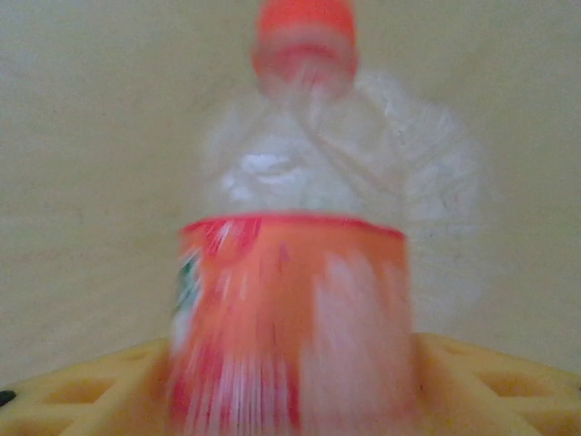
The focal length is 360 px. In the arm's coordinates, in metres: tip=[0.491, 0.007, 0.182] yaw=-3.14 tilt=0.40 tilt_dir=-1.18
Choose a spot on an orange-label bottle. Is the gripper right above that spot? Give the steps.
Orange-label bottle: at (296, 309)
Where the gripper would land: (295, 352)
Gap right in the picture ≈ 0.003 m
Gap up in the picture ≈ 0.018 m
Picture right, in the arm's axes = (cos(yaw), sin(yaw)) = (cos(-3.14), sin(-3.14)) = (-1.000, -0.002)
Picture up, in the arm's axes = (-sin(yaw), cos(yaw)) = (0.002, -1.000)
Move = gap right * picture right + gap up * picture up = 0.003 * (-1.000, -0.002) + 0.018 * (0.002, -1.000) = (-0.003, -0.018) m
New position = tip + move = (0.491, 0.007) + (-0.003, -0.018) = (0.488, -0.011) m
Distance to move = sqrt((-0.003)^2 + (-0.018)^2) = 0.018 m
Lined up (within 0.02 m)? 0.018 < 0.02, so yes
